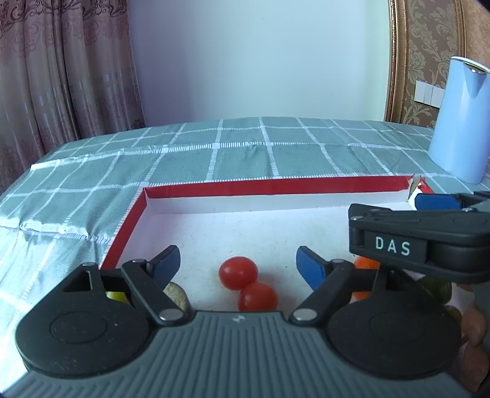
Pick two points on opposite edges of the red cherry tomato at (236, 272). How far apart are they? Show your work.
True size ~ 2.8 cm
Endpoints: (221, 282), (254, 262)
Apparent size = sqrt((254 - 221)**2 + (282 - 262)**2) = 39 px
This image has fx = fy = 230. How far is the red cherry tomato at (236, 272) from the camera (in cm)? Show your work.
Depth = focal length * true size / apparent size = 230 * 2.8 / 39 = 16.5 cm
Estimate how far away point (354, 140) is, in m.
0.40
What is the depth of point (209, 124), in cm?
50.6
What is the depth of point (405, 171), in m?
0.30
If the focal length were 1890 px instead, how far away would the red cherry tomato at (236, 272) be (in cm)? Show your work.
Depth = focal length * true size / apparent size = 1890 * 2.8 / 39 = 135.7 cm
